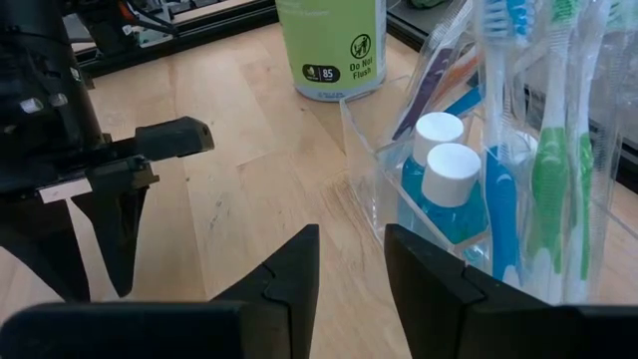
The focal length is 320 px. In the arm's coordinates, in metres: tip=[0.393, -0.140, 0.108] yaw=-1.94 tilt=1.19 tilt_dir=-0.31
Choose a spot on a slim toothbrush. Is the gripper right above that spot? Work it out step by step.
Slim toothbrush: pixel (550, 171)
Going straight down, the gripper lands at: (367, 350)
Offset right in the image ≈ 0.077 m
Offset up in the image ≈ 0.023 m
Image right, in the arm's axes = (cos(yaw), sin(yaw)) = (cos(-1.94), sin(-1.94)) = (-0.361, -0.933)
Image up, in the arm's axes = (-sin(yaw), cos(yaw)) = (0.933, -0.361)
Move = offset right × image right + offset up × image up = 0.077 × (-0.361, -0.933) + 0.023 × (0.933, -0.361) = (-0.006, -0.080) m
Target = tip + move = (0.393, -0.140) + (-0.006, -0.080) = (0.387, -0.220) m
Distance to move = √((-0.006)² + (-0.080)²) = 0.080 m
Lined up (within 0.02 m)? 0.080 ≥ 0.02, so no
